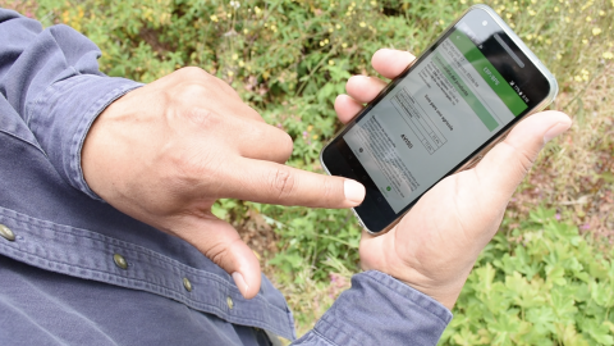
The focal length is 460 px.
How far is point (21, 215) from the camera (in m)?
0.184
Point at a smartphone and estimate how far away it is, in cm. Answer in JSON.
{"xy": [438, 115], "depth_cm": 26.1}
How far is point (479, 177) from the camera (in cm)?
22.9
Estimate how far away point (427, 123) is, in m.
0.266
